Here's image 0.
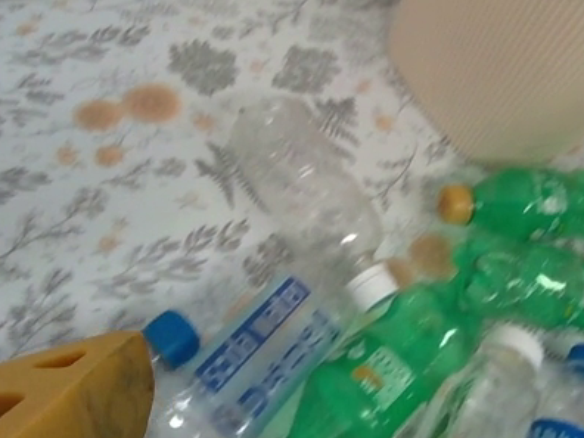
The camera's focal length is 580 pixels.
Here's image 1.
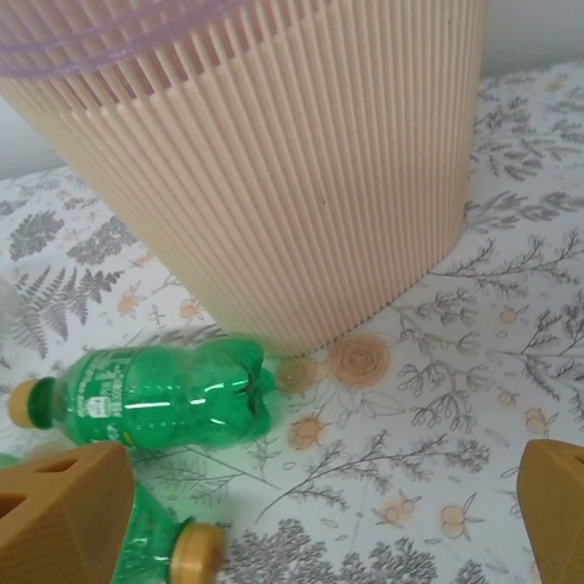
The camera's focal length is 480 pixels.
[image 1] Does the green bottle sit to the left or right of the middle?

left

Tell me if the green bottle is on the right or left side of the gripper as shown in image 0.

right

